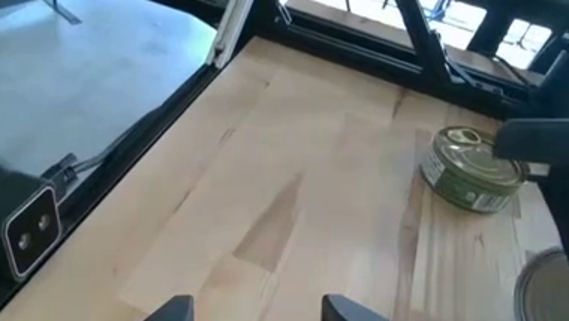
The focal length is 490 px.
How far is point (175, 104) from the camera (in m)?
0.456
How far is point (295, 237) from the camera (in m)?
0.358
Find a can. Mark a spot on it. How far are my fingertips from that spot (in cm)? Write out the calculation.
Where the fingertips would meet: at (267, 316), depth ~ 10.9 cm
Can: at (476, 180), depth ~ 40.1 cm
Forward = object depth - fingertip depth = 40.1 - 10.9 = 29.2 cm
Right of the fingertips ~ 20.2 cm
Down from the fingertips ~ -6.2 cm
Total distance = sqrt(forward**2 + right**2 + down**2) = sqrt(29.2**2 + 20.2**2 + (-6.2)**2) = 36.0 cm
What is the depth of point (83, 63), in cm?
211.4
